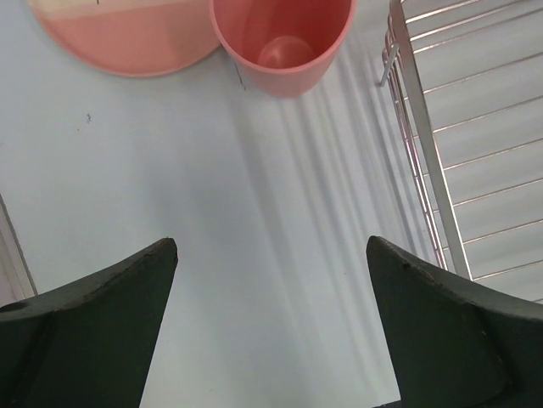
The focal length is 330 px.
Q1. Of the pink cup and the plate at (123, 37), which do my fingertips lie closer to?
A1. the pink cup

Q2. From the tips of the fingers, how far forward along the approach axis is the rack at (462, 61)?
A2. ~17.8 centimeters

Q3. Whether the rack is to the gripper's right.
A3. yes

